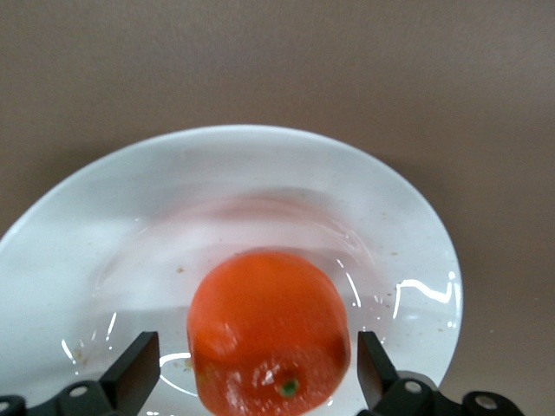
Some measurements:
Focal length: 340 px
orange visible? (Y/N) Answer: Y
